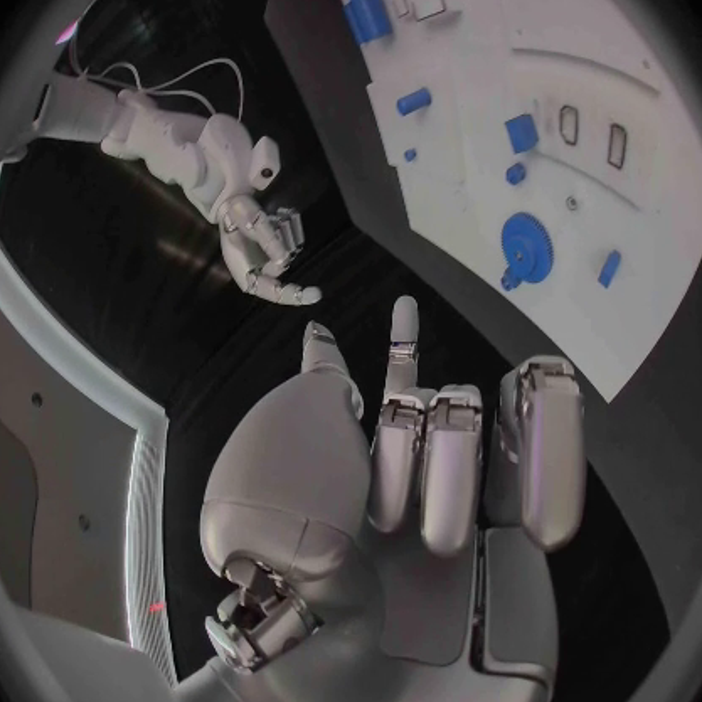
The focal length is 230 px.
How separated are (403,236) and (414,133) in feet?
0.821

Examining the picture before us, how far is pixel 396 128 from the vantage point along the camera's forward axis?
25.2cm

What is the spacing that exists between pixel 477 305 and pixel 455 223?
0.121 meters

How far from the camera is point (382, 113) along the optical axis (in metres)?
0.253

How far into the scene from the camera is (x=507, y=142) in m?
0.143

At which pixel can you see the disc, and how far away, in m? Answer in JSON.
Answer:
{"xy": [526, 241], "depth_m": 0.172}

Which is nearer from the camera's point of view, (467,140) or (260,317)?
(467,140)

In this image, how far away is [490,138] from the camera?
0.158 metres

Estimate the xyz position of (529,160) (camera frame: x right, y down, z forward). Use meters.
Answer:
(0.153, -0.135, 0.135)

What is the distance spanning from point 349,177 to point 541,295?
0.520 metres

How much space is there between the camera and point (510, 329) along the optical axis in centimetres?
28.8

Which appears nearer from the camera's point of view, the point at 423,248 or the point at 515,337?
the point at 515,337

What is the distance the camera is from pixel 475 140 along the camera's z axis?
0.575 feet

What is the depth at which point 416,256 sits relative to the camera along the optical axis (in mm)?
473

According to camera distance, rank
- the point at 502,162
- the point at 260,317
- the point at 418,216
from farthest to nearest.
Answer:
the point at 260,317, the point at 418,216, the point at 502,162

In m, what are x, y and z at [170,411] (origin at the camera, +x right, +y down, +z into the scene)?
(-1.221, 0.311, 1.236)

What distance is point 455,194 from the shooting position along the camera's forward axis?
256 millimetres

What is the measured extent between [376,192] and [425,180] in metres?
0.199
